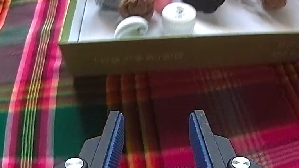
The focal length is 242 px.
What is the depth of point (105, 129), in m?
0.101
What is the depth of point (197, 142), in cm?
9.8
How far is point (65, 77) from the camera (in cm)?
17.0
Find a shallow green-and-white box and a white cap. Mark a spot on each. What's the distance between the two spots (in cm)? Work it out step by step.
Shallow green-and-white box: pixel (194, 56), depth ≈ 16.1 cm
White cap: pixel (178, 18), depth ≈ 18.1 cm
Gap in the image plane ≈ 3.0 cm
Depth gap = 18.1 - 16.1 = 2.0 cm
Total distance = √(gap in the image plane² + depth gap²) = √(3.0² + 2.0²) = 3.6 cm
